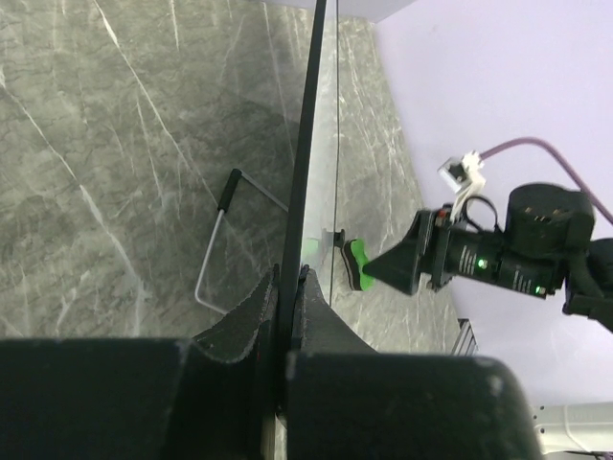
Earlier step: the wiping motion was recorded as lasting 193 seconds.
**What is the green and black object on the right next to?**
It is right next to the tip of the other black robot arm.

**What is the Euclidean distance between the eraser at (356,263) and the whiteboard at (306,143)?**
approximately 40 cm

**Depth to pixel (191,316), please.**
approximately 34 cm

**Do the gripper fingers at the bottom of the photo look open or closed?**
They look closed or nearly closed, with the fingertips close together.

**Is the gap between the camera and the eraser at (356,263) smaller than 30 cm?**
no

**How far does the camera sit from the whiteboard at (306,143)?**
approximately 15 cm

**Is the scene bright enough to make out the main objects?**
Yes, the scene is lit well enough to see the main objects clearly.

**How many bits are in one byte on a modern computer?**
Eight bits

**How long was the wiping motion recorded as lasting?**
193 seconds

